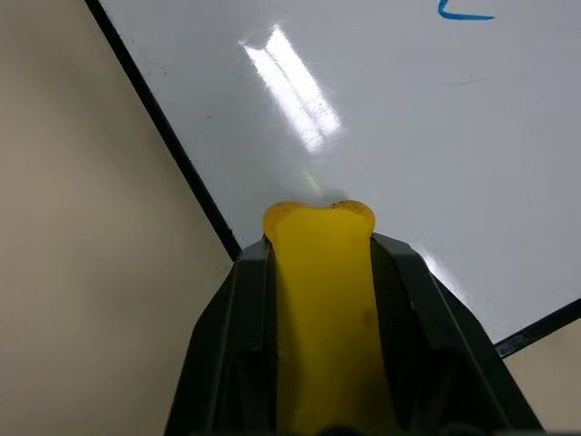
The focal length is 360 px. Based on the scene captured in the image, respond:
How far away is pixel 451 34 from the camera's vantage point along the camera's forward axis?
124 millimetres

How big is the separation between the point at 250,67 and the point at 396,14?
0.179ft

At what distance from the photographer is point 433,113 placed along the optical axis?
0.121 meters

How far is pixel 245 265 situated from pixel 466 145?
3.38 inches

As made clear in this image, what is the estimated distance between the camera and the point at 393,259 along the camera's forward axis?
3.15 inches

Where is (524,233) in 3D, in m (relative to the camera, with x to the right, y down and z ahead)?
(0.074, 0.005, 0.111)

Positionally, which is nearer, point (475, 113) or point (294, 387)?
point (294, 387)

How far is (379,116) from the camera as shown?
0.121 meters

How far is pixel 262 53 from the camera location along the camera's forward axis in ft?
0.403

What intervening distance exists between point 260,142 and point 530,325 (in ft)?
0.334

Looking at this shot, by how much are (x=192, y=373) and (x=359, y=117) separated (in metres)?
0.095

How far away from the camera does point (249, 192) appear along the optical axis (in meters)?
0.119

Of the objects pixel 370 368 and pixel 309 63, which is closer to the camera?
pixel 370 368

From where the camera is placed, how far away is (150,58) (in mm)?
122

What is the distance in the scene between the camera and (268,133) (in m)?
0.121

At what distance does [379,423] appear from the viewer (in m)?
0.077

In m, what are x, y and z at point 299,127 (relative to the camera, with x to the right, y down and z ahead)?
(0.004, -0.031, 0.121)

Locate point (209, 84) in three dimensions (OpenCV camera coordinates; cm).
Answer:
(-2.6, -4.5, 12.1)

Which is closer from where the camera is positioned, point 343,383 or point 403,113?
point 343,383

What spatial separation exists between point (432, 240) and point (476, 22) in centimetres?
7.9
